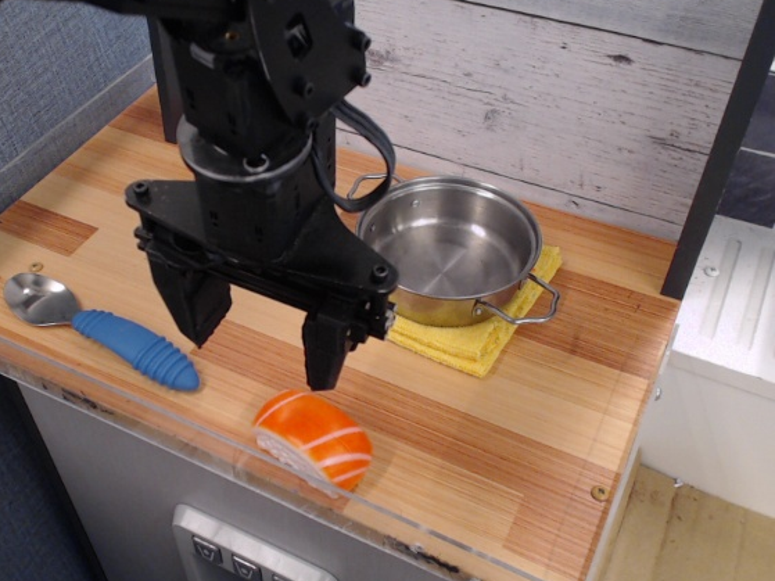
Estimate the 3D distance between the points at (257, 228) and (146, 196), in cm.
5.5
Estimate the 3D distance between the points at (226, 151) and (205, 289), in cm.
9.2
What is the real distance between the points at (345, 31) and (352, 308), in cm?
9.3
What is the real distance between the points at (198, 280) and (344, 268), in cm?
6.8
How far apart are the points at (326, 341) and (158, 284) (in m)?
0.069
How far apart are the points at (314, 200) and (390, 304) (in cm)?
4.4
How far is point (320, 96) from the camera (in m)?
0.234
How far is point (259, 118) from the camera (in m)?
0.230
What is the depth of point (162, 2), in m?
0.176
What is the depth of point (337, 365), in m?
0.298
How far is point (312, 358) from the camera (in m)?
0.300
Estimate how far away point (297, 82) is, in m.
0.221
